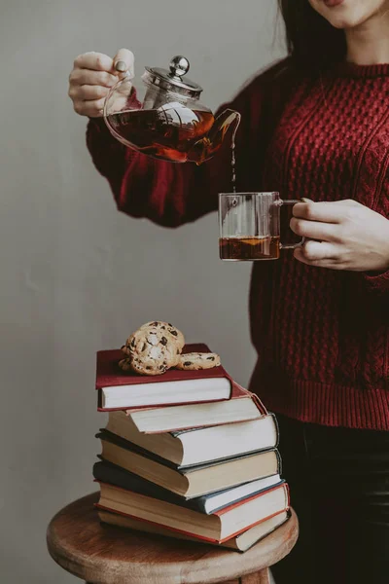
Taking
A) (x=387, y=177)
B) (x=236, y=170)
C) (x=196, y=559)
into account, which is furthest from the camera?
(x=236, y=170)

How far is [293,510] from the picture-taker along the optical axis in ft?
3.48

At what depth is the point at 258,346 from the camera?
1270 millimetres

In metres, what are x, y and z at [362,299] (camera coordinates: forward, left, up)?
(1.12, -0.27, -0.01)

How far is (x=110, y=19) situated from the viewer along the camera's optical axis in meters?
1.53

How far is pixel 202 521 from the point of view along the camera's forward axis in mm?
905

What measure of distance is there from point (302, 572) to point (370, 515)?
0.19 meters

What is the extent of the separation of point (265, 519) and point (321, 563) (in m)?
0.28

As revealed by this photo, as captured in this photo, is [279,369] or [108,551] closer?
[108,551]

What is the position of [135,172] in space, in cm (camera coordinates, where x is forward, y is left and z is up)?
(132, 11, 23)

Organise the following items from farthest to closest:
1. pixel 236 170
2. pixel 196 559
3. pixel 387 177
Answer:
pixel 236 170 > pixel 387 177 > pixel 196 559

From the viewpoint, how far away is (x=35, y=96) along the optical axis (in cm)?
154

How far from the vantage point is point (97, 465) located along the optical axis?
102 centimetres

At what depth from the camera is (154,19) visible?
1.53 metres

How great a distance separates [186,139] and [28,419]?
0.87 m

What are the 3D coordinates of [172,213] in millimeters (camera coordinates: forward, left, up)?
(1395, 44, 157)

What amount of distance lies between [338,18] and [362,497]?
2.54 ft

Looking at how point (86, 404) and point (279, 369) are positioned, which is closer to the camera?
point (279, 369)

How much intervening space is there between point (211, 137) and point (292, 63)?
15.0 inches

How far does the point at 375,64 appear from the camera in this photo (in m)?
1.19

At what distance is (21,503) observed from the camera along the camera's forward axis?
1615 millimetres

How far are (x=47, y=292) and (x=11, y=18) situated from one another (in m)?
0.60

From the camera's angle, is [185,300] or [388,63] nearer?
[388,63]
